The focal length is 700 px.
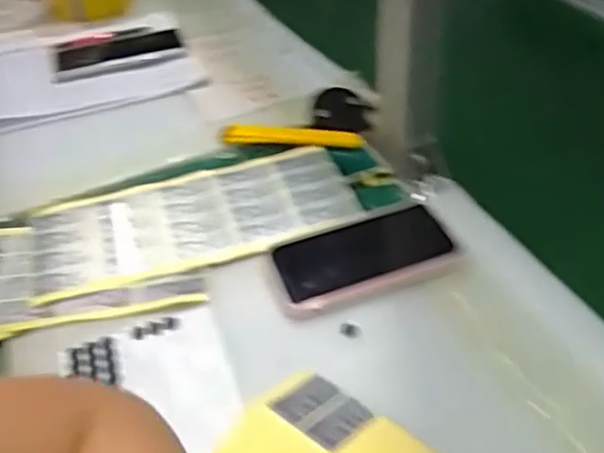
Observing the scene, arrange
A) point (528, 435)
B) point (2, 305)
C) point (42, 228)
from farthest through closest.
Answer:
point (42, 228) → point (2, 305) → point (528, 435)

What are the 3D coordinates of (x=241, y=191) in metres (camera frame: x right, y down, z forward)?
(-0.056, -0.033, 0.640)

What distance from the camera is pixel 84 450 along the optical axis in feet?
0.981

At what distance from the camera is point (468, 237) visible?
1.812 ft

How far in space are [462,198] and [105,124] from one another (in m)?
0.382

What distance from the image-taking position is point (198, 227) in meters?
0.608

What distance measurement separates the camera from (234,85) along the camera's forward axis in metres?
0.784

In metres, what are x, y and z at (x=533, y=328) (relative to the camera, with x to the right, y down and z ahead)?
(0.157, 0.068, 0.486)

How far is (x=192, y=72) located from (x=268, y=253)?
1.051 feet

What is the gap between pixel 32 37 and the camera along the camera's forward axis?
36.28 inches

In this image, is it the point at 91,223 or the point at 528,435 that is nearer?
the point at 528,435

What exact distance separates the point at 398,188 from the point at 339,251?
113 millimetres

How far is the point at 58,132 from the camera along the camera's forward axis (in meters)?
0.729

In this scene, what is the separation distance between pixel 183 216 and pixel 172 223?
1.3 centimetres

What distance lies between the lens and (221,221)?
612 mm

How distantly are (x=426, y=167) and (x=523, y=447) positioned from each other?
0.271 m

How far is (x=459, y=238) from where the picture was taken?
0.555 metres

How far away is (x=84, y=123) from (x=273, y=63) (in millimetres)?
235

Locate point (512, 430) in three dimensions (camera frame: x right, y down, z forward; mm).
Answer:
(130, 124, 450)

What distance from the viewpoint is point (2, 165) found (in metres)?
0.684

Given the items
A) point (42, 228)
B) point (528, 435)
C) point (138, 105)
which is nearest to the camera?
point (528, 435)

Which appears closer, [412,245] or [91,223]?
[412,245]
